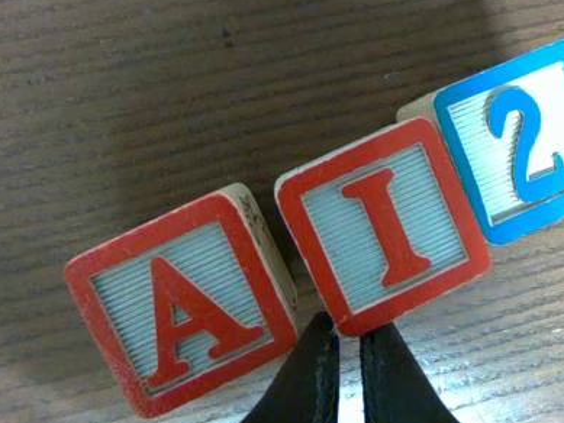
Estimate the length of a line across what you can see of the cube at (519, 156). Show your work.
Actual span ≈ 3.0 cm
Endpoints: (483, 72), (549, 223)
Span in pixels = √((549 − 483)² + (223 − 72)²) = 165 px
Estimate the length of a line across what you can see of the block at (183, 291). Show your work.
Actual span ≈ 2.9 cm
Endpoints: (151, 222), (227, 382)
Span in pixels = √((227 − 151)² + (382 − 222)²) = 177 px
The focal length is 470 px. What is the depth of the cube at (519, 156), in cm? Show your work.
Distance = focal length × actual span ÷ span in pixels = 470 × 3.0 ÷ 165 = 8.5 cm
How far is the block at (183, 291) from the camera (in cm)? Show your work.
Distance = focal length × actual span ÷ span in pixels = 470 × 2.9 ÷ 177 = 7.7 cm
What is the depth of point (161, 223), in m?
0.08
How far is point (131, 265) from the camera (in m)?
0.08
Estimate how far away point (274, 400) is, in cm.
6.4
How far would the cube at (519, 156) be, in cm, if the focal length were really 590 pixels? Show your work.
Distance = focal length × actual span ÷ span in pixels = 590 × 3.0 ÷ 165 = 10.7 cm
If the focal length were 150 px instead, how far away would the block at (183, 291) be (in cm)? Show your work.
Distance = focal length × actual span ÷ span in pixels = 150 × 2.9 ÷ 177 = 2.5 cm
